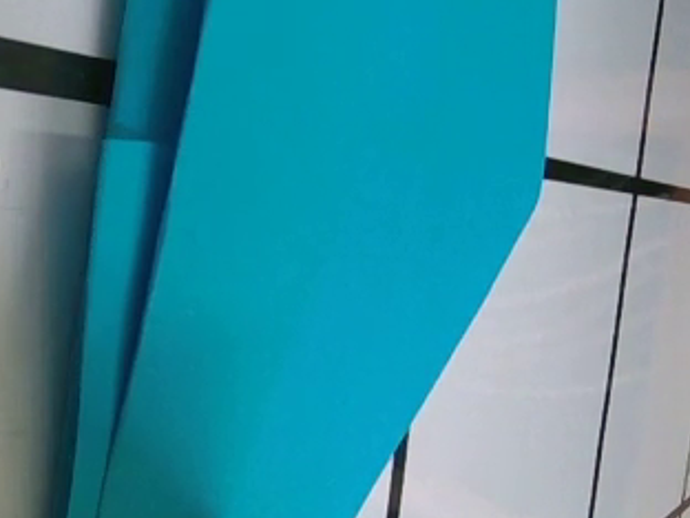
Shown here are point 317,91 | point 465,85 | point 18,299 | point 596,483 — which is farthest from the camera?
point 596,483

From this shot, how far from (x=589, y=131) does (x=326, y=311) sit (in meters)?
0.10

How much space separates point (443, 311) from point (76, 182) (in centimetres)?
6.7

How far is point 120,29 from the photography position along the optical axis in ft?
0.25

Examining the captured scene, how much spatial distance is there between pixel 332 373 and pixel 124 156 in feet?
0.14

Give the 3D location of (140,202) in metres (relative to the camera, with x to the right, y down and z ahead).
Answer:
(-0.019, -0.005, 0.078)

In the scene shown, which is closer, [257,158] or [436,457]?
[257,158]

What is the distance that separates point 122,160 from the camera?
76 mm

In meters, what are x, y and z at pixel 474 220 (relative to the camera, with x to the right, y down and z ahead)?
(0.018, -0.006, 0.132)

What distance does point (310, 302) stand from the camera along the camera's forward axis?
0.10 metres

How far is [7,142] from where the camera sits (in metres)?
0.07

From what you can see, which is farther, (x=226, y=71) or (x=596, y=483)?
(x=596, y=483)

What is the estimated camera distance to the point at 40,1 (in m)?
0.07

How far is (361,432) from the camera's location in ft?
0.38

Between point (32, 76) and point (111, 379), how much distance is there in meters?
0.03

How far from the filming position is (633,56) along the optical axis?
19.8cm

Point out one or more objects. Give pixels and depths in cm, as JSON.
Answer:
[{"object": "paper", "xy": [357, 127], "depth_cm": 10.4}]

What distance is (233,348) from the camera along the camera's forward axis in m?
0.09
